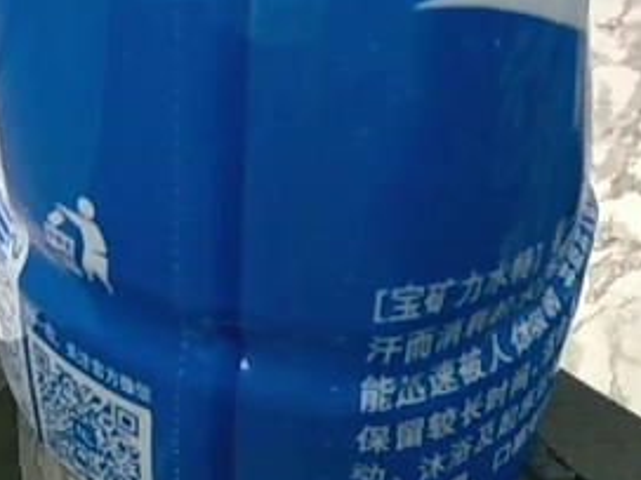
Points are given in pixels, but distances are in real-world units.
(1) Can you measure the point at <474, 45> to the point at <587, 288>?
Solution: ~57.1 centimeters
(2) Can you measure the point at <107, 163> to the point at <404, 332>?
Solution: ~2.5 centimeters
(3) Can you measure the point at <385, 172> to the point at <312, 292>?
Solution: ~1.0 centimeters
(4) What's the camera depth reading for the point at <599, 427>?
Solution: ~8.8 centimeters
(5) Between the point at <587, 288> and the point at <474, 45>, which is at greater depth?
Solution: the point at <587, 288>
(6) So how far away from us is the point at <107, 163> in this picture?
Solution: ~6.5 centimeters
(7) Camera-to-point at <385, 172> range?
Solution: ~6.2 centimeters
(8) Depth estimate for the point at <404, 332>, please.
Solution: ~6.8 centimeters
